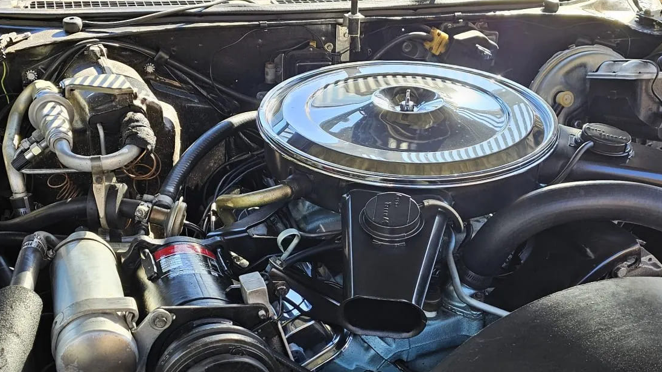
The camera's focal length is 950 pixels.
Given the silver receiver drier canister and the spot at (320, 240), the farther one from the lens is the spot at (320, 240).
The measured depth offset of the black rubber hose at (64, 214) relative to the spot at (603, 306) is 0.34 meters.
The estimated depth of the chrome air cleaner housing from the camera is 1.30 meters.
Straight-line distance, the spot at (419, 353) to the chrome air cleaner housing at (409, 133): 0.30 meters.
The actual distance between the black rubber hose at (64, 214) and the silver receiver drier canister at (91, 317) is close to 0.38 meters.
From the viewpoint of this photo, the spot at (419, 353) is 1.22 meters away.
